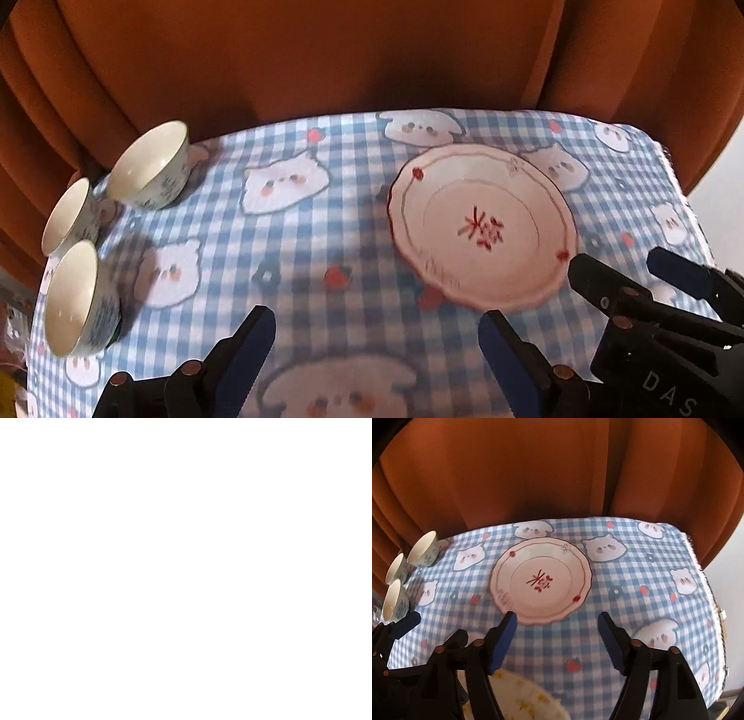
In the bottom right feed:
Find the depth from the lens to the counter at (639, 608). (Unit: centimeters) 22.4 centimeters.
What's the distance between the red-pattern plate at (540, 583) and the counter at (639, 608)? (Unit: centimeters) 18.7 centimeters.
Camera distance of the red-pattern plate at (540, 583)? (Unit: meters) 0.255 meters.
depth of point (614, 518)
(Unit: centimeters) 33.5 centimeters.
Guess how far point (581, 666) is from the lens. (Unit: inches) 7.1 inches.
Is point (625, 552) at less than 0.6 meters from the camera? Yes.
